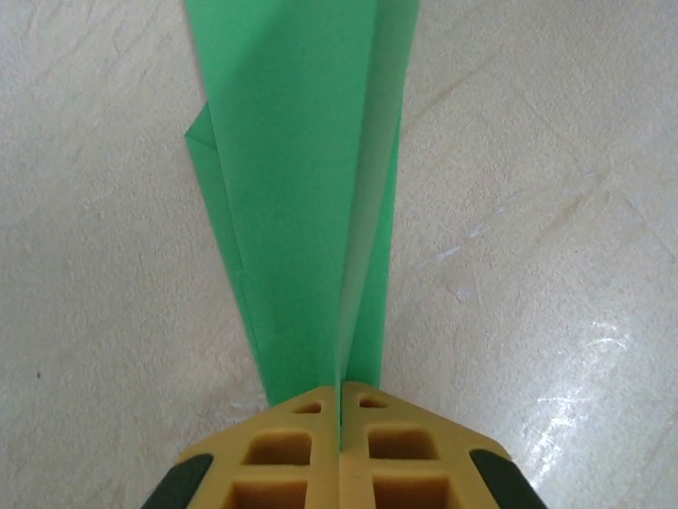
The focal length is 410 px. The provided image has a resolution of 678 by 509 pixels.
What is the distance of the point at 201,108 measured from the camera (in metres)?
0.11

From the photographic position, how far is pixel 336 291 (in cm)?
10.2

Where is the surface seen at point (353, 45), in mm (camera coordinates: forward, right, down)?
(111, 5, -56)

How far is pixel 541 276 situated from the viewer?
3.98 inches

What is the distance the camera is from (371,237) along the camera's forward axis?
4.08 inches

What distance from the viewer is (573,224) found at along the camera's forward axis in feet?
0.34

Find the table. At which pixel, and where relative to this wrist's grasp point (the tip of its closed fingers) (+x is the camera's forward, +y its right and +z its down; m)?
(551, 191), offset (0.011, 0.055, -0.050)

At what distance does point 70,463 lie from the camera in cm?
9.7

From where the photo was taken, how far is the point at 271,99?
0.11 meters

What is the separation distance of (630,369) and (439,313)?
4.7 centimetres

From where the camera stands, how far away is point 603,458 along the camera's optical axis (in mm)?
93

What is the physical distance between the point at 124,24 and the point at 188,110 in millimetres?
34

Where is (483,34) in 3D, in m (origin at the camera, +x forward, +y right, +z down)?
(0.113, 0.041, -0.060)

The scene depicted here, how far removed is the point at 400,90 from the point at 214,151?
0.05 metres

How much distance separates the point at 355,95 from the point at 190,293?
67 millimetres

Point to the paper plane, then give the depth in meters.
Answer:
(302, 191), 0.106 meters
